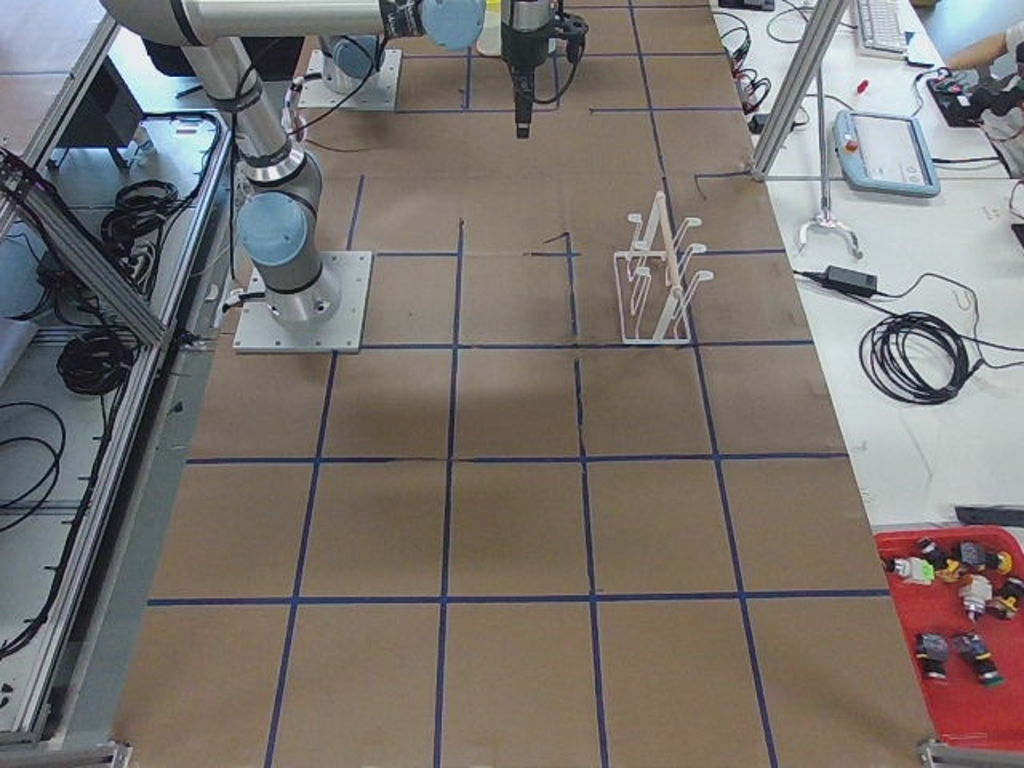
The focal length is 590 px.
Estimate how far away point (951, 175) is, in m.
1.510
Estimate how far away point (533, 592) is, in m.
0.951
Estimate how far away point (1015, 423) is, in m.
1.167
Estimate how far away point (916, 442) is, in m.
1.146
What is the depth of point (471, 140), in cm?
149.2
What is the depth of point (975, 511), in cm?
106.1
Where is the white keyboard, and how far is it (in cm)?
(884, 34), 176.5 cm
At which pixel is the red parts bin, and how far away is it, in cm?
(959, 589), 100.0 cm
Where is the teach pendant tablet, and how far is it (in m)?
(880, 154), 1.519 m
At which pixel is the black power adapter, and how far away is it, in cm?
(842, 276), 133.0 cm
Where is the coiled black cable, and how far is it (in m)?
(912, 359), 1.219 m
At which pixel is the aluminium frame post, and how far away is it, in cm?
(821, 32), 109.8 cm
